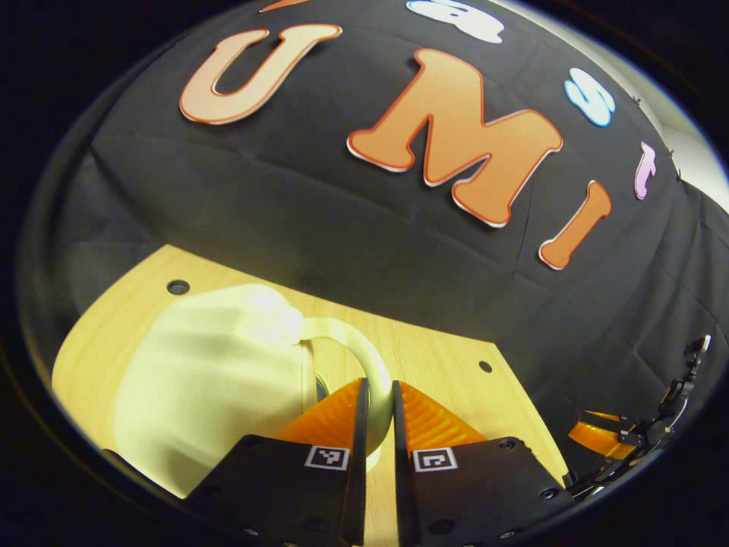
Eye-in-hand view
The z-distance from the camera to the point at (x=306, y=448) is 0.064 metres.
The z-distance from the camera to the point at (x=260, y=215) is 0.454 metres.
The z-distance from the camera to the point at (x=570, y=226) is 0.458 metres.
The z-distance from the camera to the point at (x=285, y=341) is 0.169 metres.
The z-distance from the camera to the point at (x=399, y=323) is 0.676 metres.
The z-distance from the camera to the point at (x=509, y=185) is 0.409 metres.
